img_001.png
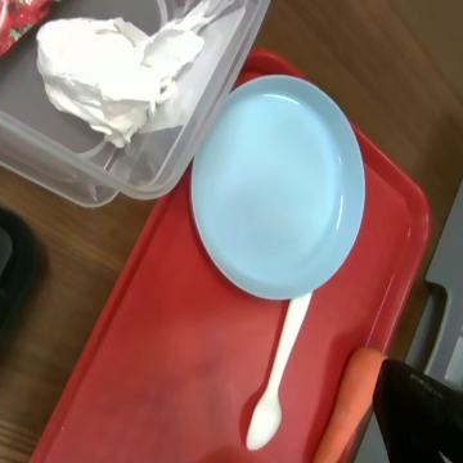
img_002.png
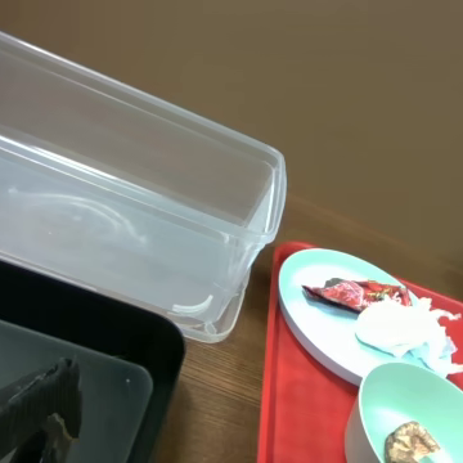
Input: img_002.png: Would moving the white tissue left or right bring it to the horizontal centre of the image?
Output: left
